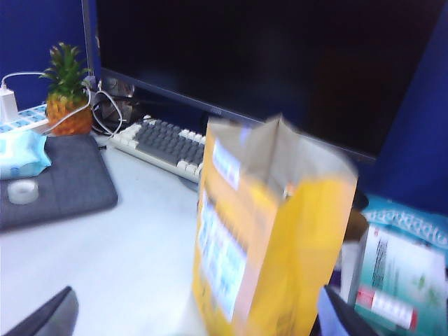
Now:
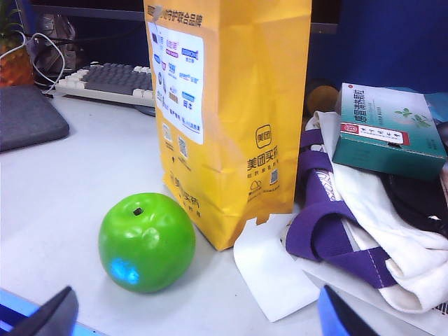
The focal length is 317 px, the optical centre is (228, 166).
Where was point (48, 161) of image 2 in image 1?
[96, 239]
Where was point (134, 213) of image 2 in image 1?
out of view
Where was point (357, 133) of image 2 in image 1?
[370, 307]
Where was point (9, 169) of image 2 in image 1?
[63, 245]
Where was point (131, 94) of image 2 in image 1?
[175, 165]
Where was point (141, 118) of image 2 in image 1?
[181, 191]
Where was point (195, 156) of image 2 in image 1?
[222, 321]
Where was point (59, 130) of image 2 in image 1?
[109, 203]
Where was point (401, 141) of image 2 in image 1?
[408, 326]
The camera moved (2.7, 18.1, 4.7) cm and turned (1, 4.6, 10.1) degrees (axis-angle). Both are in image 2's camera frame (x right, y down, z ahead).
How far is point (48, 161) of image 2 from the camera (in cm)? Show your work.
Match in image 1: (96, 239)
Lens distortion: small
Corrected for the turn = (96, 239) rotated by (-1, -4.6, -10.1) degrees = (81, 273)
Disparity in y = 273 − 161 = 112 px
Pixels from centre = 273 − 166 = 107 px
Depth = (focal length × move down − pixels from centre × move ahead) / disparity = (317 × 18.1 − 107 × 4.7) / 112 = (5737.7 − 502.9) / 112 = 5234.8 / 112 = 46.7 cm
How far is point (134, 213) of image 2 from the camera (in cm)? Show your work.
Match in image 1: out of view, so can't triangulate
Estimated depth ≈ 26.6 cm
